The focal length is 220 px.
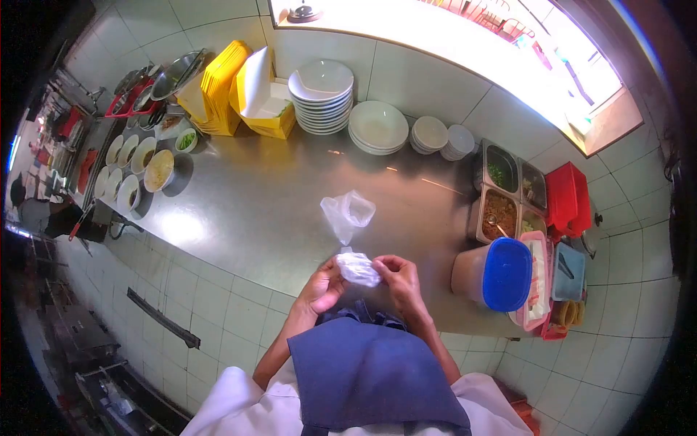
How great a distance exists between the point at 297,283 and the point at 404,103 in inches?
23.45

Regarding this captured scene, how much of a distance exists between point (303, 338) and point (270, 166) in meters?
0.497

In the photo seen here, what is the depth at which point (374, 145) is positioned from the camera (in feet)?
1.941

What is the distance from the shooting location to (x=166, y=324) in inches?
47.85

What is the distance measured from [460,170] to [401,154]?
230 mm

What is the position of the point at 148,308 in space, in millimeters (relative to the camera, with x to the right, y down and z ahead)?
(-1729, 746, 1230)

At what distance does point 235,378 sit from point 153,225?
623mm

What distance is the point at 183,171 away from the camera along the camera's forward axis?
601mm

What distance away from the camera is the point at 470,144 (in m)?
0.566

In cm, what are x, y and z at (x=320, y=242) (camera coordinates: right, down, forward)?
(-7.1, 5.1, 58.1)

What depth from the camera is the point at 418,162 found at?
0.702 m

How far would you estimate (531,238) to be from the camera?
18.52 inches

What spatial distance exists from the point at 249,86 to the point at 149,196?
22.06 inches

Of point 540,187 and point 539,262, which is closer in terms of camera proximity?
point 539,262

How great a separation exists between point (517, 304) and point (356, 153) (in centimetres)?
62.5

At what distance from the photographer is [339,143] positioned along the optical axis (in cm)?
65.4

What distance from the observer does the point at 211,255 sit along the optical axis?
21.86 inches

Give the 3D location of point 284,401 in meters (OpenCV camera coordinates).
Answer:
(-0.072, 0.202, 0.184)

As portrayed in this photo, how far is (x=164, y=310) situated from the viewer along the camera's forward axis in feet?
4.072
